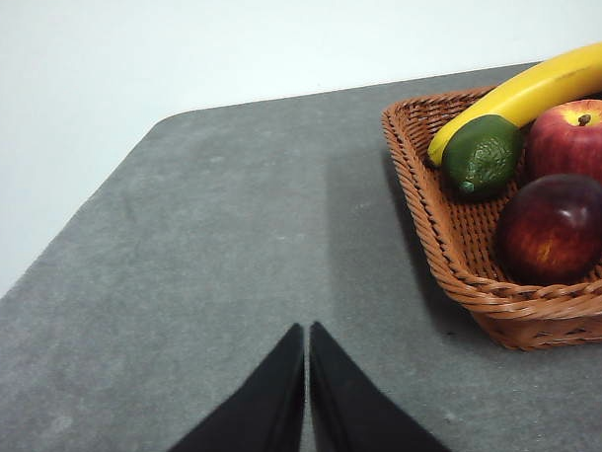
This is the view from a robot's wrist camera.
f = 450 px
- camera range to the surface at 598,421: 0.207 m
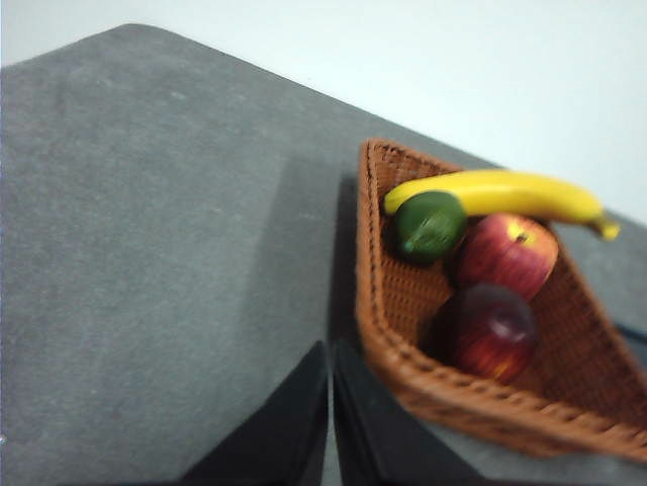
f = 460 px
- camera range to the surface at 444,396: 0.223 m
